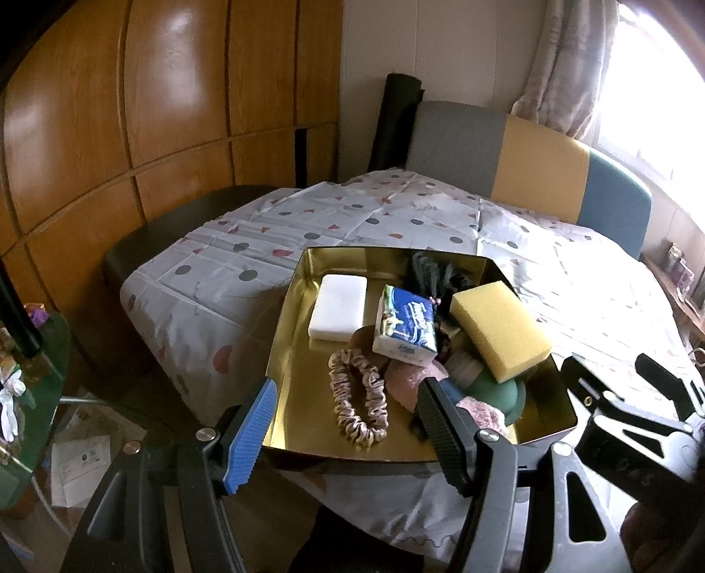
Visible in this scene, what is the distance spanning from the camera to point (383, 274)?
15.34 inches

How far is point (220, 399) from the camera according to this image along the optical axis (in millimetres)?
243

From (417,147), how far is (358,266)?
34.72 inches

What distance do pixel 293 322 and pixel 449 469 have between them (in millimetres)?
258

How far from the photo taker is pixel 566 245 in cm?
59.2

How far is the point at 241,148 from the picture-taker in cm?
84.5

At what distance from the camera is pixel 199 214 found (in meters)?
0.62

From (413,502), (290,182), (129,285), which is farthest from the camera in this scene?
(290,182)

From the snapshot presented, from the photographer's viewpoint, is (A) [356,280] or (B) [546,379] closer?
(B) [546,379]

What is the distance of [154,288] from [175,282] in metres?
0.04

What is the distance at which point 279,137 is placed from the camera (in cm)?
98.0

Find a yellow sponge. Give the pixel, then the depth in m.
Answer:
(500, 333), 0.220 m

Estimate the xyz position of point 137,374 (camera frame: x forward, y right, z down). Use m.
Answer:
(0.682, -0.694, 0.223)

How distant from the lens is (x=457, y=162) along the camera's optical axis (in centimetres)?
90.5

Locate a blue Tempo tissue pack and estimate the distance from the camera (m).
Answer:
(408, 326), 0.228 m

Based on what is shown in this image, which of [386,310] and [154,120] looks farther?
[154,120]

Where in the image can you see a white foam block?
[338,306]

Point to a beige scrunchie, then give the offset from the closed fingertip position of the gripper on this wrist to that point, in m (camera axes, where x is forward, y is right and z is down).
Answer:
[359,399], offset (0.100, 0.012, 0.047)

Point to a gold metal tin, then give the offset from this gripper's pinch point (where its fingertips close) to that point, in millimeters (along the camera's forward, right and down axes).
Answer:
[294,309], offset (183, -60, -32)

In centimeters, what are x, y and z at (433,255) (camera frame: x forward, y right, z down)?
(35.9, 12.1, -7.1)

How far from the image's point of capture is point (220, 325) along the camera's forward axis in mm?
316

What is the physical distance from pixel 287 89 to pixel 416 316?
46.27 inches
